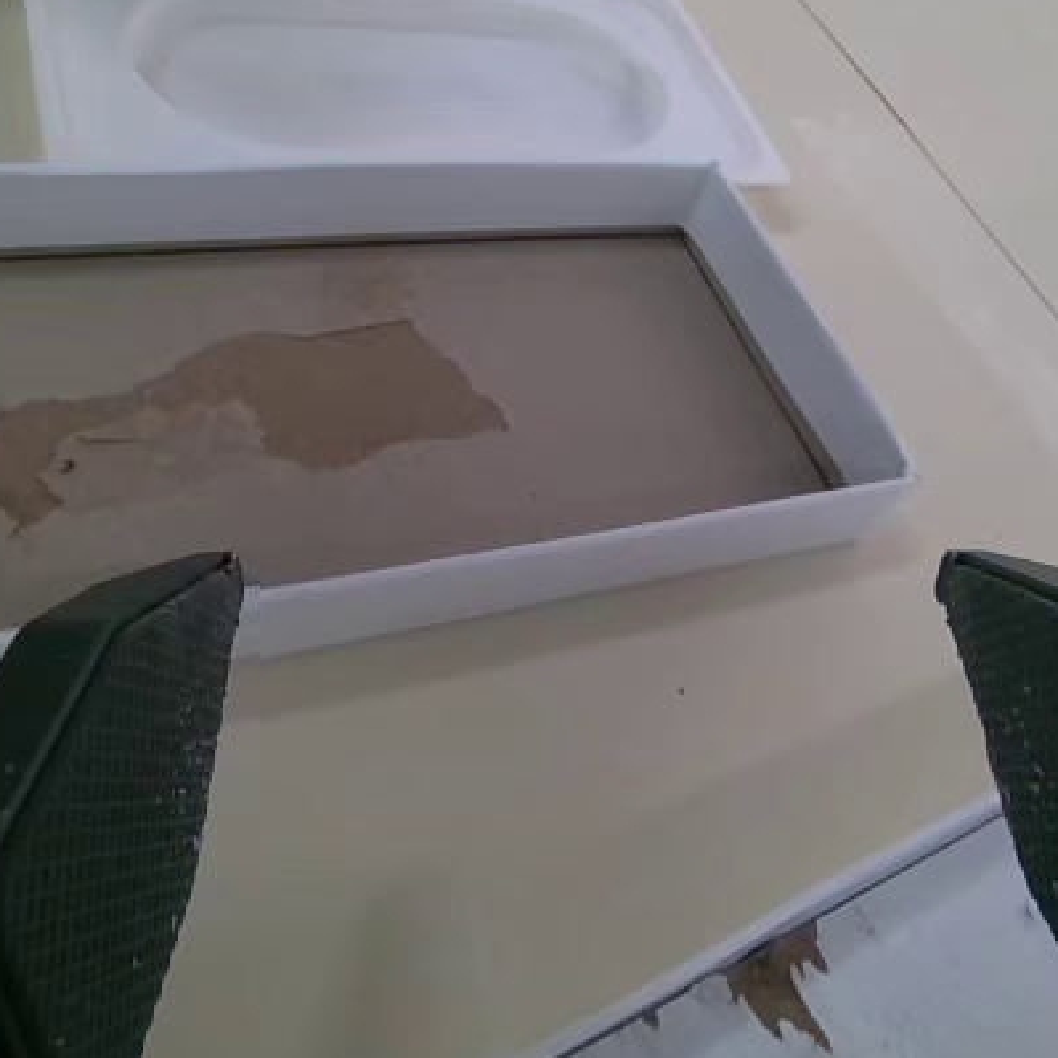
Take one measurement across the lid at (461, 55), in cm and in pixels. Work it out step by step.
Actual size ~ 18.5 cm
Endpoints: (29, 34), (723, 69)
Size in pixels = sqrt((723 - 29)**2 + (69 - 34)**2) = 695 px
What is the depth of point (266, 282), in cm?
21.2
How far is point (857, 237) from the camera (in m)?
0.285
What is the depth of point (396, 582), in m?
0.161
